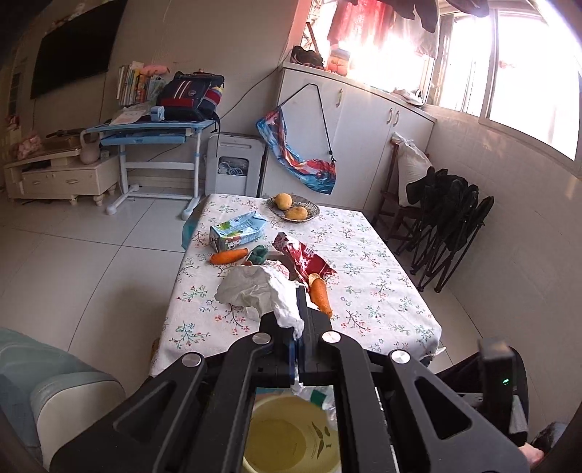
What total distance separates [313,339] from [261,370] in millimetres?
24

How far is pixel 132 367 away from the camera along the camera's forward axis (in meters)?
0.51

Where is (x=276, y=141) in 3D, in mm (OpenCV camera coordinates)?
(-79, -574, 1269)

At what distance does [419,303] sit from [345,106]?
128.1cm

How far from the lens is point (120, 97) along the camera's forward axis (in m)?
0.95

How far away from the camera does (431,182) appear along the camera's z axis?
1.11 m

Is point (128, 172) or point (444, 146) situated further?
point (128, 172)

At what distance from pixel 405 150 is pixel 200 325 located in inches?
63.20

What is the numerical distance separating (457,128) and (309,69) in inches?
43.21

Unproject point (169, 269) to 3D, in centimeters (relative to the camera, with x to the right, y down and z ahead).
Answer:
(-55.3, 15.1, 92.0)

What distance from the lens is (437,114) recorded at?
1.29 meters

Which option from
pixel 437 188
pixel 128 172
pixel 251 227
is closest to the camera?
pixel 251 227

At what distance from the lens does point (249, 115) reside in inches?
54.57

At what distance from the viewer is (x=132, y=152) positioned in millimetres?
1290

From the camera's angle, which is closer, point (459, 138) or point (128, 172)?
point (459, 138)

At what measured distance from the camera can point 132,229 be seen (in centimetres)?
107.9

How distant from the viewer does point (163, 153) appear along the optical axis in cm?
137.0
